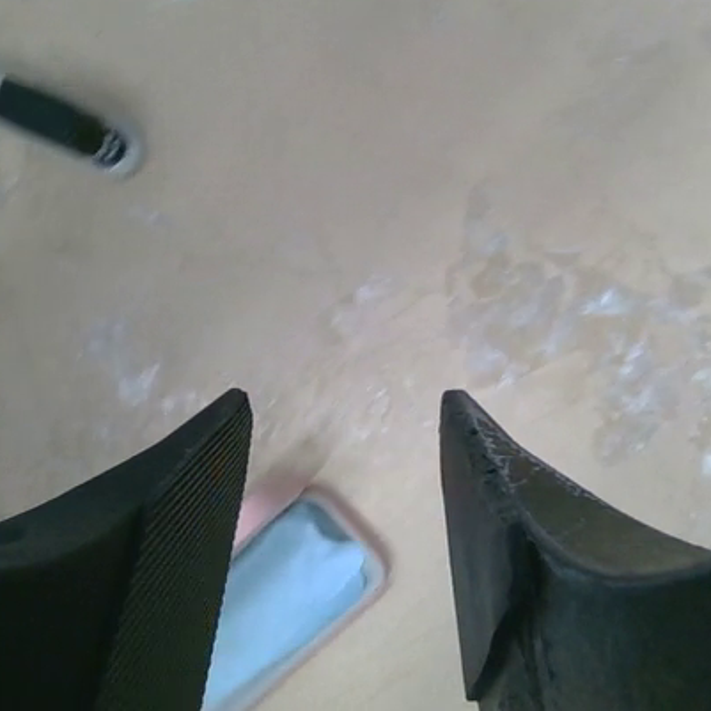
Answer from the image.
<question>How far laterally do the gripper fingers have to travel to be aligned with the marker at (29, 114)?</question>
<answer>7.4 inches to the left</answer>
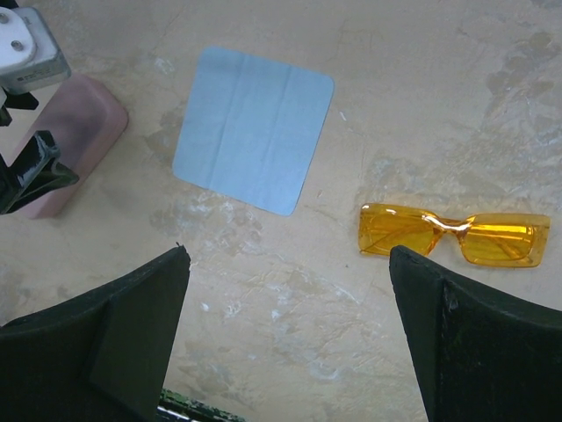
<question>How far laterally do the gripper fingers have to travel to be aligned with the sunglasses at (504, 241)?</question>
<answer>6.9 inches to the right</answer>
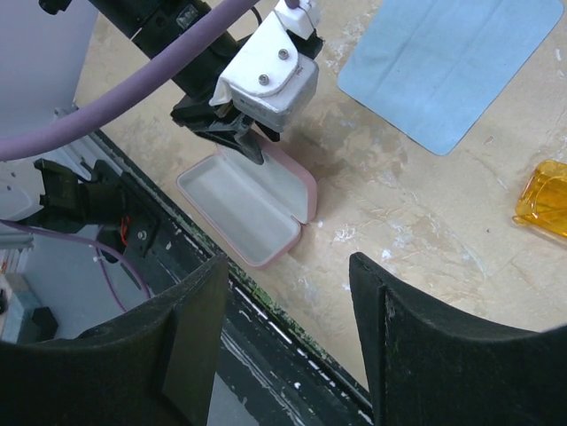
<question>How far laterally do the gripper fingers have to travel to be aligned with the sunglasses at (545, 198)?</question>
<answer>7.3 inches to the right</answer>
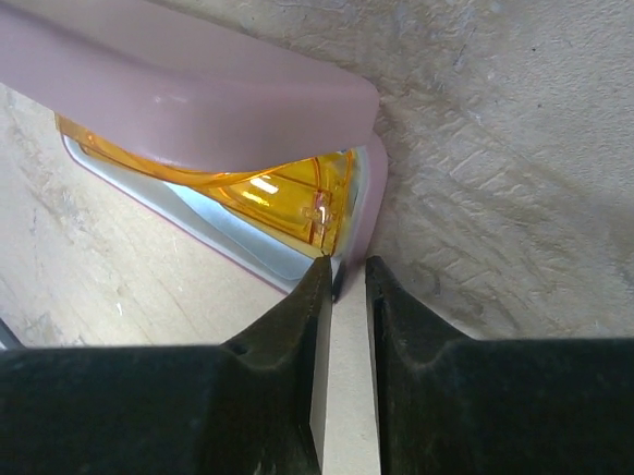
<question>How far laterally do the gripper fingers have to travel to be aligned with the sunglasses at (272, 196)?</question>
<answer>1.2 inches to the left</answer>
